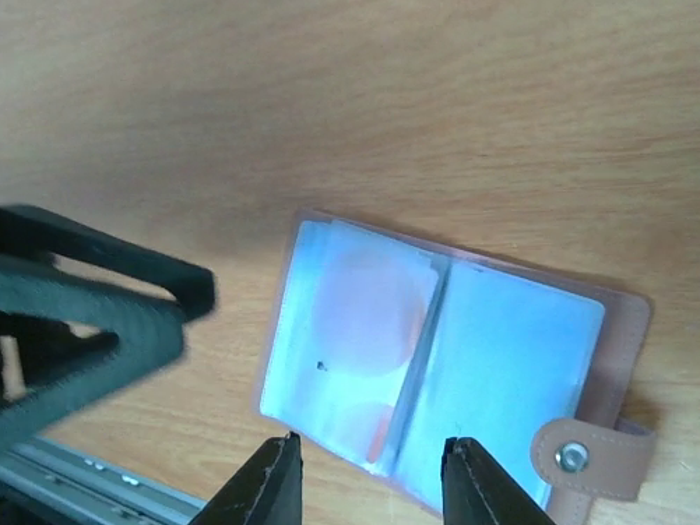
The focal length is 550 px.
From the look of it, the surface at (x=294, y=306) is 10.1 in from the camera.
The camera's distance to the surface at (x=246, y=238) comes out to 11.4 in.
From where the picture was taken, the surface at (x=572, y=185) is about 7.7 in away.
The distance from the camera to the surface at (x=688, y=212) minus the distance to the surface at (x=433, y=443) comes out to -1.5 in.
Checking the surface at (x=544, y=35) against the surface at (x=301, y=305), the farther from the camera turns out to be the surface at (x=301, y=305).
